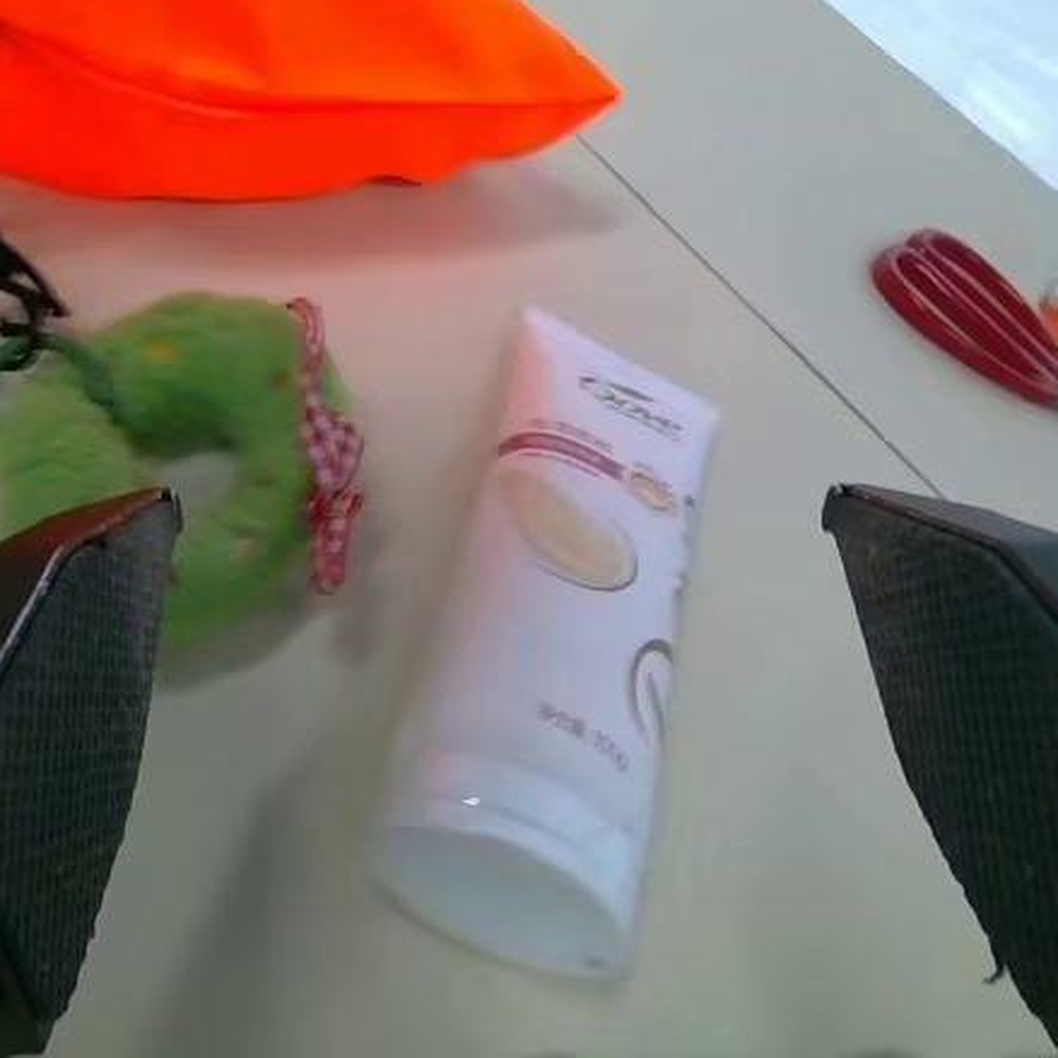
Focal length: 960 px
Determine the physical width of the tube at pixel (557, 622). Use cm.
4.3cm
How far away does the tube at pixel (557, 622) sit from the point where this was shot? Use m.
0.169m from the camera.
